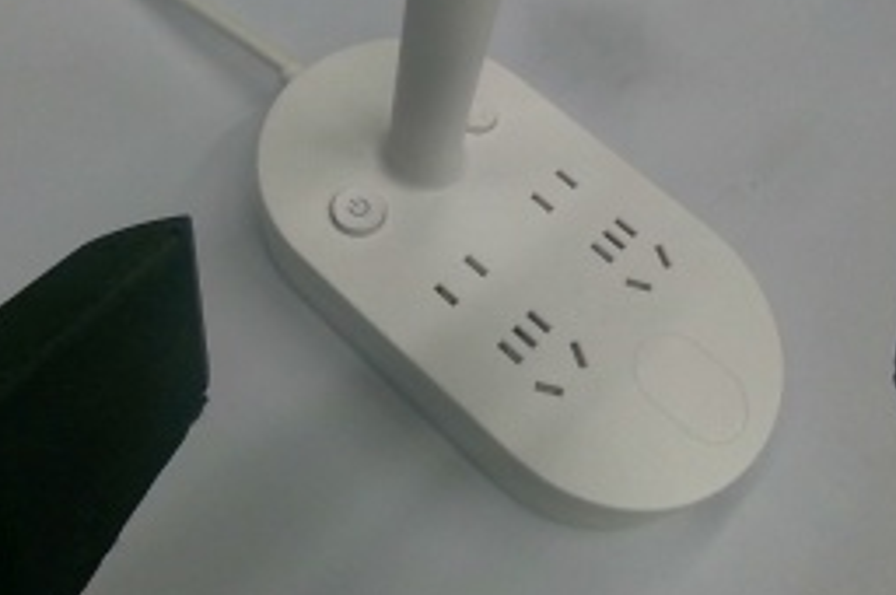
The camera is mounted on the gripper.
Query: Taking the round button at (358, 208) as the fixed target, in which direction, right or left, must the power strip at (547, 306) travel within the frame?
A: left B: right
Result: A: left
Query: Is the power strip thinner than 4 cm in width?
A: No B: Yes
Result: A: No
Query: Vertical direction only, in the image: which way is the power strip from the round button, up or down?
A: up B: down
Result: B: down
